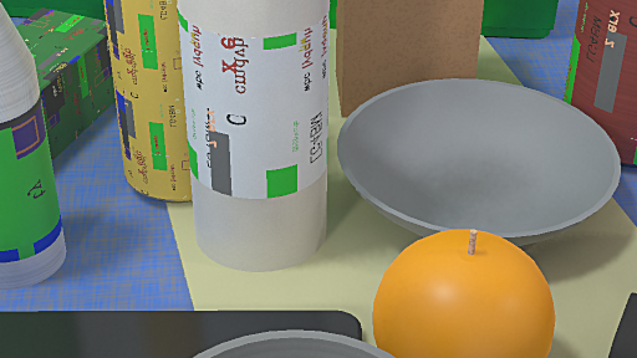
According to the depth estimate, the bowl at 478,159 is 550 millimetres from the camera.
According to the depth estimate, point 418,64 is 570 millimetres from the camera.
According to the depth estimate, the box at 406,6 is 551 millimetres from the camera.
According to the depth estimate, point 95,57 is 572 millimetres from the camera.
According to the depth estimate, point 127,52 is 479 millimetres from the camera.
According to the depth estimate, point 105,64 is 583 millimetres from the camera.
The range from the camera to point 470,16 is 556 millimetres.
